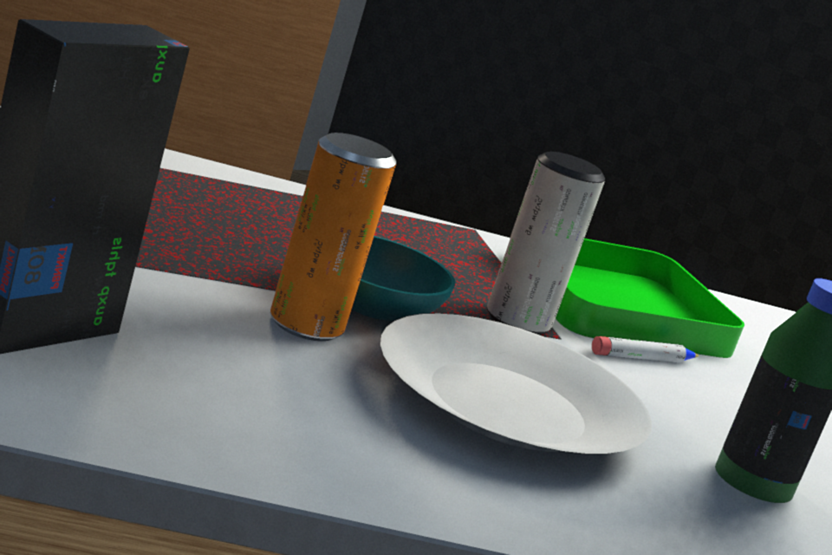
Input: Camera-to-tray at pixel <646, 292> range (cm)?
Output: 128.3 centimetres.
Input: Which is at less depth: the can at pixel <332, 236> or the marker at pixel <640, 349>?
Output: The can.
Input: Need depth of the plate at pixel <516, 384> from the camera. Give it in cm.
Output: 99.7 centimetres.
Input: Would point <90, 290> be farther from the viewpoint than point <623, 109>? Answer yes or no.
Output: No.
